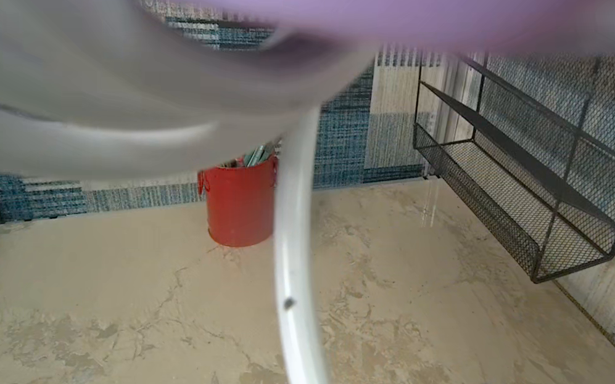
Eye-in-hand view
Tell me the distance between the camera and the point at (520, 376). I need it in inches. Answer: Around 16.5in
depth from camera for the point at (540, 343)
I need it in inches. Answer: Around 17.8in
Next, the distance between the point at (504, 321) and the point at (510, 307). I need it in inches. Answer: Around 1.1in
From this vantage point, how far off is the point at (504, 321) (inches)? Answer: Around 19.0in
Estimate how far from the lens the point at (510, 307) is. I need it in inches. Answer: Around 19.7in
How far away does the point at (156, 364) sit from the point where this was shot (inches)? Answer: Around 18.1in
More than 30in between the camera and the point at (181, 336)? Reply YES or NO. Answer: NO
